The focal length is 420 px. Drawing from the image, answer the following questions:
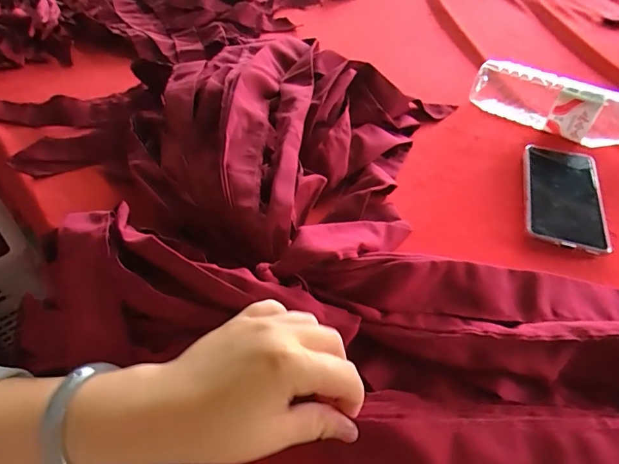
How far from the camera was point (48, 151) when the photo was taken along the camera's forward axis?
0.493m

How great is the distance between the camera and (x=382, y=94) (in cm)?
49.4

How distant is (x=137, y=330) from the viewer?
0.968 feet

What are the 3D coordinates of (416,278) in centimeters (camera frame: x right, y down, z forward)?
(8.0, 3.4, 31.3)

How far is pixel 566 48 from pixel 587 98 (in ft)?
1.102

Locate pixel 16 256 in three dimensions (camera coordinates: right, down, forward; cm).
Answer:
(-47.4, 4.0, 66.1)

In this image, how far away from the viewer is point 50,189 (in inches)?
18.32

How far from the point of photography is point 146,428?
0.671 ft

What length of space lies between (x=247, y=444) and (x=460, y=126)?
0.498m

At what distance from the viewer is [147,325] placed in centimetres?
29.1

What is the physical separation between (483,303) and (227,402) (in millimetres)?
212

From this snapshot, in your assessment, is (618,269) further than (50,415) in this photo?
Yes

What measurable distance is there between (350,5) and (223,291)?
2.663ft

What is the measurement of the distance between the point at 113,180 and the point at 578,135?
57.1 centimetres

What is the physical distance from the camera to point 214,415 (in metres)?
0.205

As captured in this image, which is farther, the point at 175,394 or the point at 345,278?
the point at 345,278

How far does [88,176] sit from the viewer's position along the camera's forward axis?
47.9 cm

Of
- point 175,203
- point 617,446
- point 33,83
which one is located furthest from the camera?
point 33,83

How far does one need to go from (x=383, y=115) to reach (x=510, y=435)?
35.9cm

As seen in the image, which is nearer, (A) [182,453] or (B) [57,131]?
(A) [182,453]

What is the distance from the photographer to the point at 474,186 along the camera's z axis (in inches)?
19.15

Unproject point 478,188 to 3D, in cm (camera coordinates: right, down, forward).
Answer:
(19.3, -5.0, 48.4)

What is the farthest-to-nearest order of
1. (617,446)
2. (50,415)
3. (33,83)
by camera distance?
1. (33,83)
2. (617,446)
3. (50,415)
